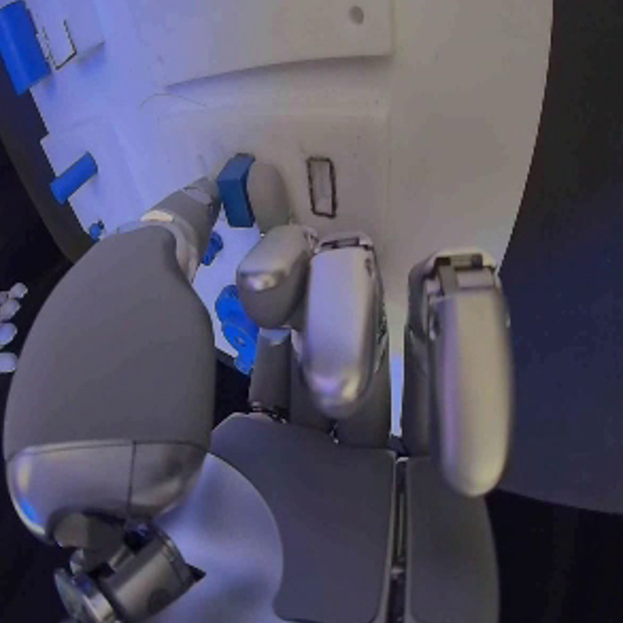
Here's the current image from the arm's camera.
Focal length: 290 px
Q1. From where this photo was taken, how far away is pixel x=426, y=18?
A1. 0.067m

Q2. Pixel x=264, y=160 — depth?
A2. 0.118m

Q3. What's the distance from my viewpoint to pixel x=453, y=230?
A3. 0.112m

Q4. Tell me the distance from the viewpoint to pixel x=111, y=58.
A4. 0.113m

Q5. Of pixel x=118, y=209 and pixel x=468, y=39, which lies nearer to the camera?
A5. Pixel x=468, y=39

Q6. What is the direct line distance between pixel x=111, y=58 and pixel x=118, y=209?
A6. 0.110m

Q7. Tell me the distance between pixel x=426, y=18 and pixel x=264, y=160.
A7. 0.079m

